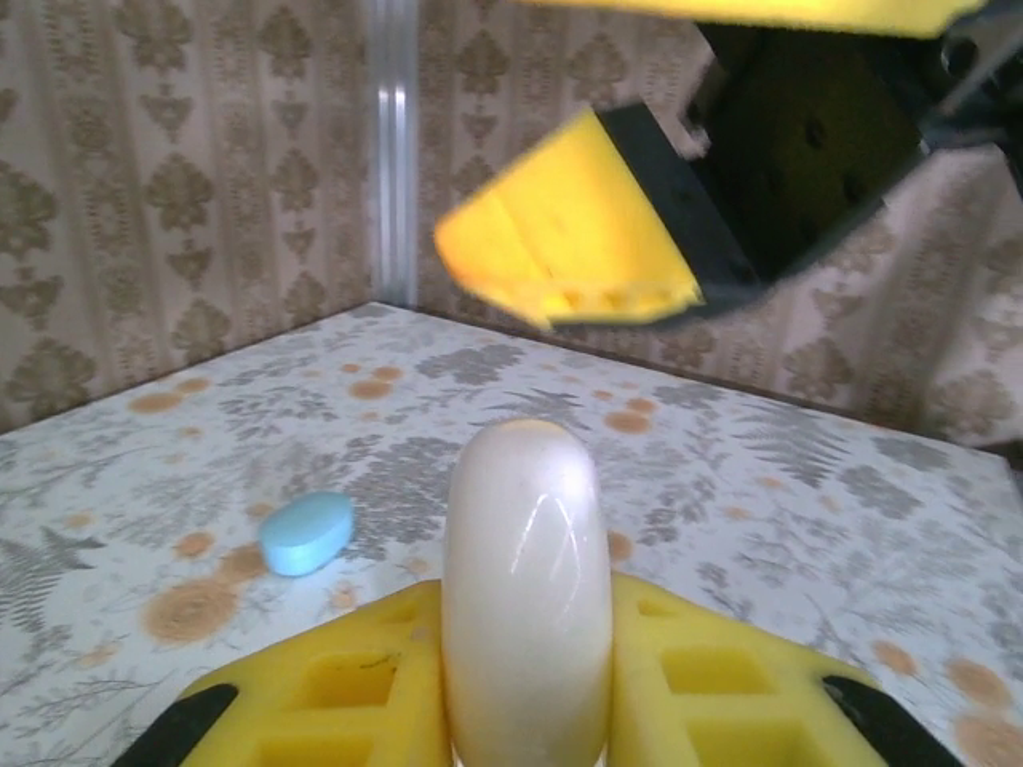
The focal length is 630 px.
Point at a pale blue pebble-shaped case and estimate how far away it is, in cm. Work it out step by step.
Pixel: (307, 531)
Endpoints: (264, 555), (352, 511)
Size in the image = sqrt((352 - 264)^2 + (555 - 511)^2) = 98 px
True size ≈ 5.4 cm
Depth = focal length * true size / size in the image = 630 * 5.4 / 98 = 34.7 cm
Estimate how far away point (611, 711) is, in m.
0.070
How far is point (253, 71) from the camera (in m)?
0.606
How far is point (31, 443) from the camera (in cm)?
46.3
